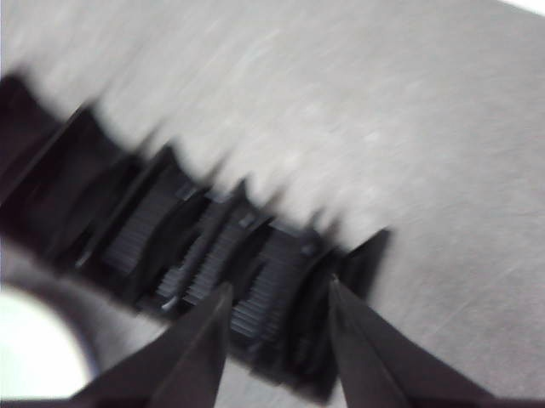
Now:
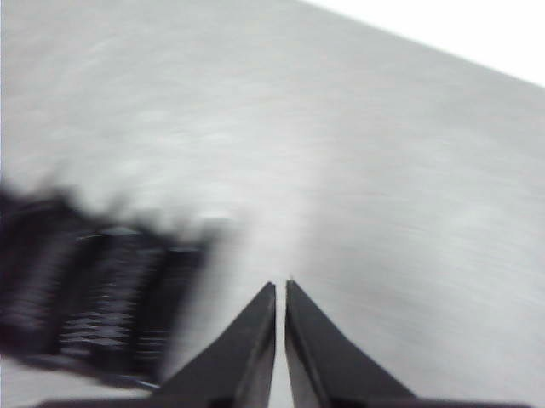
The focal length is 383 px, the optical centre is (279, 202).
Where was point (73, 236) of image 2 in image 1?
[245, 224]
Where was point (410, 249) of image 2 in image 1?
out of view
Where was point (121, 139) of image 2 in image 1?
[286, 132]
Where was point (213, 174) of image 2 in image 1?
[375, 176]
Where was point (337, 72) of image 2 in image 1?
[520, 72]
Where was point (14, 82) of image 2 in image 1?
[194, 69]
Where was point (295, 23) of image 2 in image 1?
[473, 15]
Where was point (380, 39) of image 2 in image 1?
out of view
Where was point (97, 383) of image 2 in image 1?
[253, 375]
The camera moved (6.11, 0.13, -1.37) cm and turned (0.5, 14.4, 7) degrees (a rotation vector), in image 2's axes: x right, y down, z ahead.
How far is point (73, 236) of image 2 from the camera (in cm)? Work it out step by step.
Match in image 1: (245, 224)
Lens distortion: small
Corrected for the turn = (245, 224) rotated by (-0.5, -14.4, -7) degrees = (147, 239)
Disparity in x = 147 - 73 = 74 px
Pixels from centre = 147 - 279 = -132 px
Depth = (focal length * move right - pixels from centre * move ahead) / disparity = (383 * 6.11 - (-132) * (-1.37)) / 74 = (2340.13 - 180.84) / 74 = 2159.29 / 74 = 29.2 cm
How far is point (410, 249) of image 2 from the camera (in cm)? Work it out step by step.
Match in image 1: out of view, so can't triangulate
Estimated depth: about 40.1 cm
